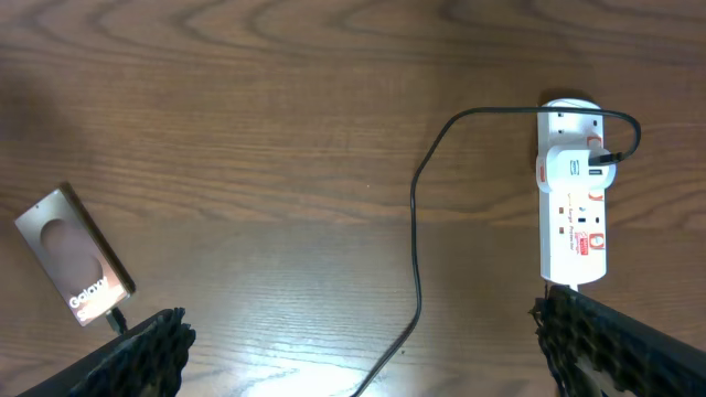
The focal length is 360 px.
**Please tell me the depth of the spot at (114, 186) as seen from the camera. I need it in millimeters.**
444 mm.

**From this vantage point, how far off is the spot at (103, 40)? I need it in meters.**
0.451 m.

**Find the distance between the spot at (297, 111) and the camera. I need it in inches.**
17.2 in.

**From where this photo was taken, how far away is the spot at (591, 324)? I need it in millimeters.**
71 mm.

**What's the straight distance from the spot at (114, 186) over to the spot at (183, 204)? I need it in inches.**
3.6 in.

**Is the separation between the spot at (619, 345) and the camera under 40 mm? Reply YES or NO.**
NO.

